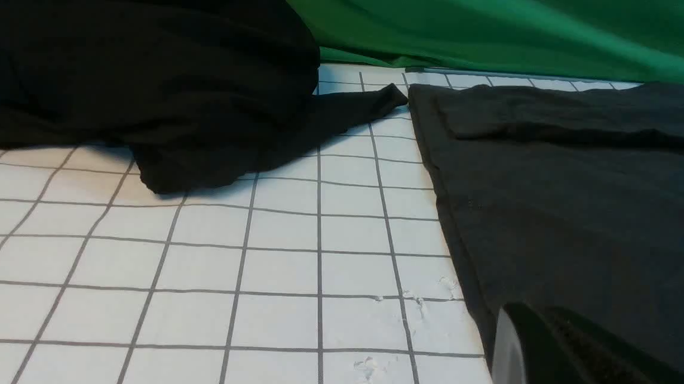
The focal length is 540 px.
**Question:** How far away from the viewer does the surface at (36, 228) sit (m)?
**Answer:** From the viewpoint of this photo, the surface at (36, 228) is 0.338 m away.

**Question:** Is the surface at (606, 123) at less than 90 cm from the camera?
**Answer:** Yes.

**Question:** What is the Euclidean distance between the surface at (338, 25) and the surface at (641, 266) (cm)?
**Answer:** Taking depth into account, the surface at (338, 25) and the surface at (641, 266) are 40.2 cm apart.

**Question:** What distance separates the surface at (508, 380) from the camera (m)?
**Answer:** The surface at (508, 380) lies at roughly 0.106 m from the camera.

